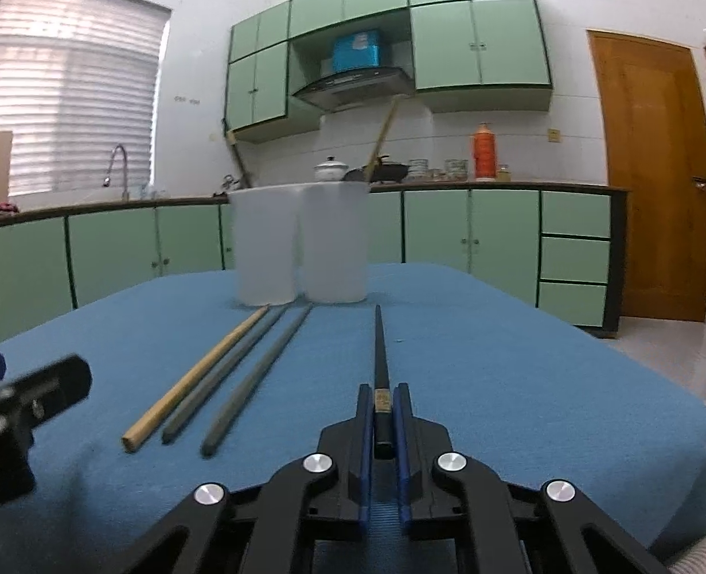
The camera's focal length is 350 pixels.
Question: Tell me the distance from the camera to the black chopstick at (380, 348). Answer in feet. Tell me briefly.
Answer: Roughly 0.7ft.

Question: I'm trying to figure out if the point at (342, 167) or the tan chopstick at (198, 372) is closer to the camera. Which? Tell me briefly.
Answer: The tan chopstick at (198, 372).

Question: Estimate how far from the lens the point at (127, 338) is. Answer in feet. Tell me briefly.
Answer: Roughly 0.9ft.

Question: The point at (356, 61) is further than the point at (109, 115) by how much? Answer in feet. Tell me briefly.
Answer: My estimate is 1.5ft.

